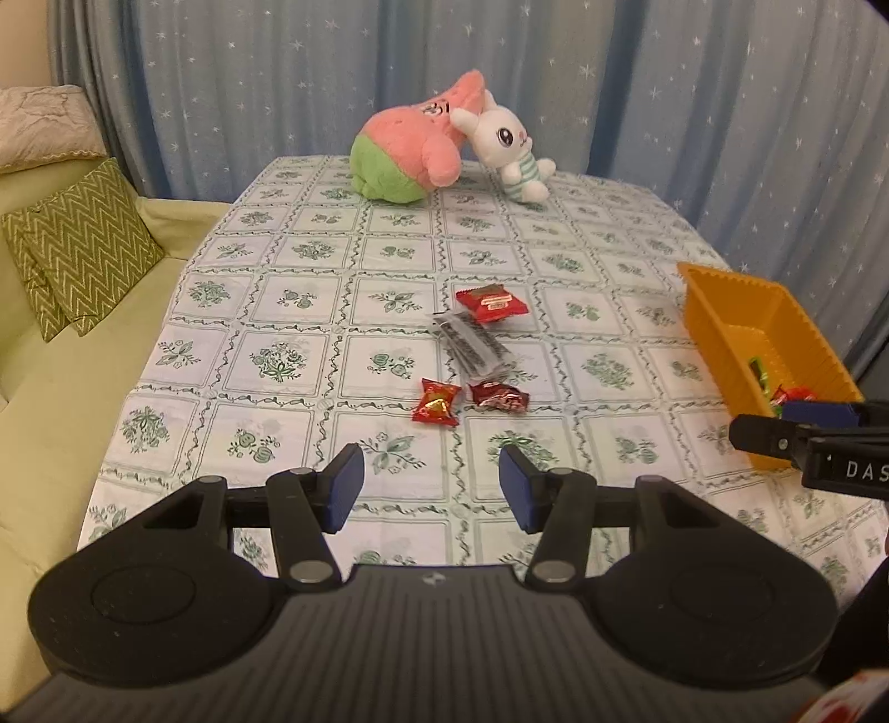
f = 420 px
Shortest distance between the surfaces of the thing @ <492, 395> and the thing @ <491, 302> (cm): 6.6
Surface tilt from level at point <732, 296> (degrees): 73
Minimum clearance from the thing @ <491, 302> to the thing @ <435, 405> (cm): 7.7
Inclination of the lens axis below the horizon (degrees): 46
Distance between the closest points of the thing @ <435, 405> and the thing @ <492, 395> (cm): 1.0
